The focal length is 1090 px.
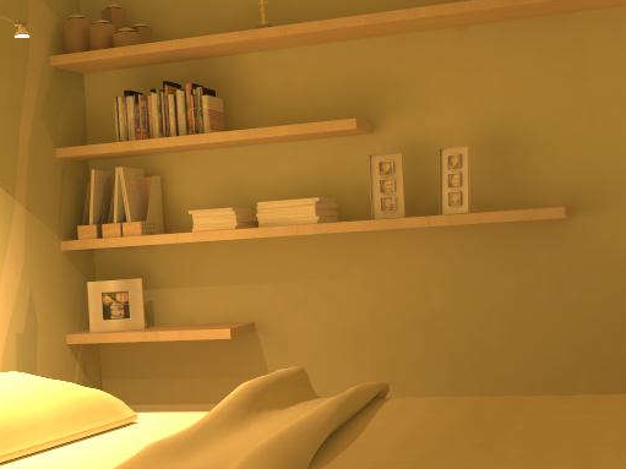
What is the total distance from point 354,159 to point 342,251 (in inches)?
15.3

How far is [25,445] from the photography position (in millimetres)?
2915

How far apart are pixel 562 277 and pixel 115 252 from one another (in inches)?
76.5

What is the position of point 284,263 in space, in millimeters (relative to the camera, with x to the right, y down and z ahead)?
(-122, 125, 4645)

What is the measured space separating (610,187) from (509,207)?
1.29 ft

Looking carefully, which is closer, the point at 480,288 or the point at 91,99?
the point at 480,288

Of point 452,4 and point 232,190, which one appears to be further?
point 232,190

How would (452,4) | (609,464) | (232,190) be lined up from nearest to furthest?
(609,464)
(452,4)
(232,190)

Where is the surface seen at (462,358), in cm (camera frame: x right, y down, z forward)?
(60, 50, 444)

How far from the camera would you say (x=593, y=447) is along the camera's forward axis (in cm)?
246

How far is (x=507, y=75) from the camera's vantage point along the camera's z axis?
4.37m

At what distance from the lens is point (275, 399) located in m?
3.23

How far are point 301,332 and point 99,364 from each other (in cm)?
97

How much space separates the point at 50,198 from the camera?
14.9 ft

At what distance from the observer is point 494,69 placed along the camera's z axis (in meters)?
4.38

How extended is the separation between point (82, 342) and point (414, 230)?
1475 millimetres

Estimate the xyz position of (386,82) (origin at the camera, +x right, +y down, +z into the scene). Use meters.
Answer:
(0.30, -0.63, 4.51)

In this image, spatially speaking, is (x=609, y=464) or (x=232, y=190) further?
(x=232, y=190)

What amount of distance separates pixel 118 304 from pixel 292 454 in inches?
95.8

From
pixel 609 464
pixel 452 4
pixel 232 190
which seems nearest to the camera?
pixel 609 464

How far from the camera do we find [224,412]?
2.95m

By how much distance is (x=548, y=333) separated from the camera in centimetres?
435

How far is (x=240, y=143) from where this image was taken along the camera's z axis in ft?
15.0
